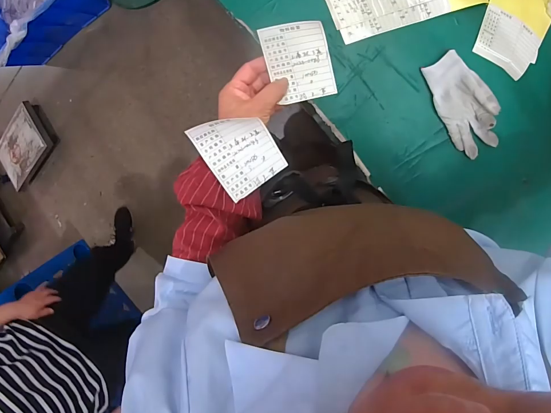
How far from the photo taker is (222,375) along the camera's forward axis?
20.0cm

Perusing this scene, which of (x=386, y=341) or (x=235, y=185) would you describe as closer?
(x=386, y=341)

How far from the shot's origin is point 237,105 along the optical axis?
0.344 m

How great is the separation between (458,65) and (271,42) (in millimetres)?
311

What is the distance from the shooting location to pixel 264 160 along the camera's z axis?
1.175ft

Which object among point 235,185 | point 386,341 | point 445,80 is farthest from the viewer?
point 445,80

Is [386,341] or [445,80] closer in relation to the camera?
[386,341]

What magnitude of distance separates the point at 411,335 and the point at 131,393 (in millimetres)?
194

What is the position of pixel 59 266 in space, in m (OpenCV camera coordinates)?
(-1.033, 0.300, 1.437)

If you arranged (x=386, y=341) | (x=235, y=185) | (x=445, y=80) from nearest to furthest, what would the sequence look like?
(x=386, y=341) < (x=235, y=185) < (x=445, y=80)

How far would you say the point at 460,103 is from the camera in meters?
0.489

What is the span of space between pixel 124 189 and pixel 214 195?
4.529ft

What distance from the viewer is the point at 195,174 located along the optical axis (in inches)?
13.68

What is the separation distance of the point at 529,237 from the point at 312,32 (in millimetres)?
577

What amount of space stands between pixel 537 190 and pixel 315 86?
495mm

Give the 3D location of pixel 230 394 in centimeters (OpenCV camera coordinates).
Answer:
(-2.7, 11.5, 19.1)

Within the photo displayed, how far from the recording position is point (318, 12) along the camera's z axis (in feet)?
1.617

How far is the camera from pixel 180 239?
372 mm

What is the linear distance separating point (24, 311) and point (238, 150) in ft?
2.809

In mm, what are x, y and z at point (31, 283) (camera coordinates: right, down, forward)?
(-1049, 347, 1219)

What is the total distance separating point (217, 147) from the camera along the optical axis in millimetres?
341

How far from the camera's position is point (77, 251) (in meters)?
1.570
